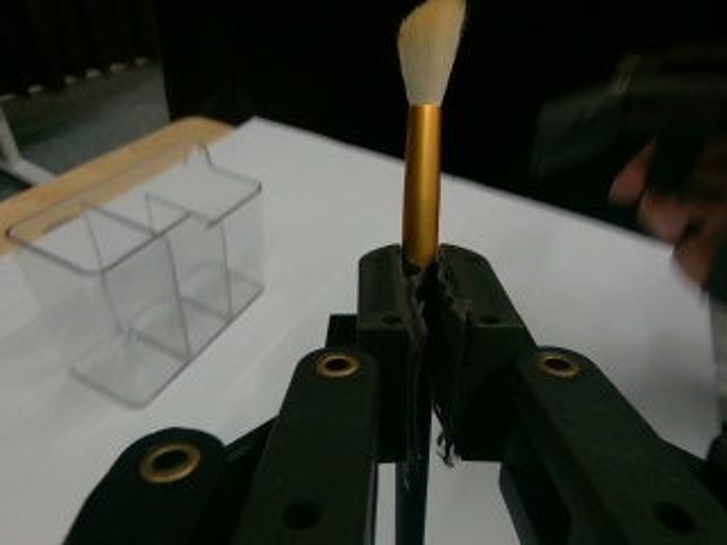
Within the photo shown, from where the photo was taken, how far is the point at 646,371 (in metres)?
0.341

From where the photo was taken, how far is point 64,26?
205.6 cm

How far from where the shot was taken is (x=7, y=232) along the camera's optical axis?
0.234m

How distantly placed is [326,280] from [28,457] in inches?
8.35

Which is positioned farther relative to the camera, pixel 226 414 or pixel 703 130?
pixel 226 414

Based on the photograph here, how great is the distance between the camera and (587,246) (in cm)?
45.4

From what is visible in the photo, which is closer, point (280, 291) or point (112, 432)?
point (112, 432)

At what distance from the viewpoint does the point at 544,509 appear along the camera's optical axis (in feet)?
0.222

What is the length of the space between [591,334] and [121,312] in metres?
0.315

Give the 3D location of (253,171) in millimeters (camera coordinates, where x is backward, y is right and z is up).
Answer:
(-500, -111, 102)

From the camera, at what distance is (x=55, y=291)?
0.783 feet

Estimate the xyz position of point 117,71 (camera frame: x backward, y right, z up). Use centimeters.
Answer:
(-235.0, -117.0, 95.5)

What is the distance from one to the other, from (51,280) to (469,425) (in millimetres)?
227

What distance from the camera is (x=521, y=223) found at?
0.472 m

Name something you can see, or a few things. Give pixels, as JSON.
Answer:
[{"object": "clear plastic organizer", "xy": [146, 291]}]

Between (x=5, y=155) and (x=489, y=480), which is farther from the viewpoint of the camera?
(x=5, y=155)

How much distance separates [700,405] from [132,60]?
106.34 inches

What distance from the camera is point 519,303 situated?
384 millimetres
